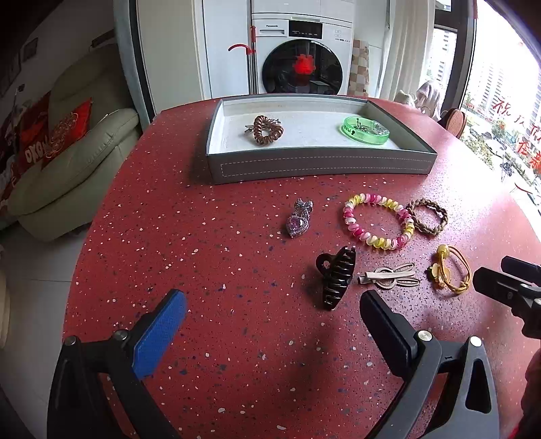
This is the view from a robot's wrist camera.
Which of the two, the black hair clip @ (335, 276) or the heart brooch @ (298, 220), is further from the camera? The heart brooch
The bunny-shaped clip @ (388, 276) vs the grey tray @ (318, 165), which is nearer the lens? The bunny-shaped clip
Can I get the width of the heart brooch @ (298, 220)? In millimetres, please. 17mm
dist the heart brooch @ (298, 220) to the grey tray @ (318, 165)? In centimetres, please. 7.6cm
